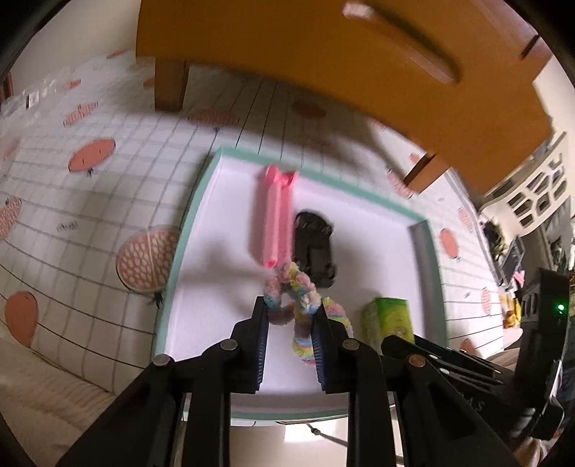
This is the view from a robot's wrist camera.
Guess how far point (209,381) is from the lens. Use cm. Roughly is fine. Answer: Its depth is about 6 centimetres.
What's farther from the viewpoint: point (390,295) or point (403,219)? Answer: Point (403,219) is farther.
depth from camera for point (207,206)
Use cm. Roughly is fine. Answer: Point (207,206) sits about 20 centimetres away.
distance camera point (355,293)
Use cm. Roughly is fine. Answer: Around 21 centimetres.
Any idea how far point (390,295) is from point (334,211) in cm? Roughly is fine. Answer: About 12 centimetres, straight-line.
camera to point (334,211) distance pls
Use cm. Roughly is fine. Answer: It's 25 centimetres away.
depth of point (440,322)
Use cm. Roughly is fine. Answer: Estimated at 21 centimetres.
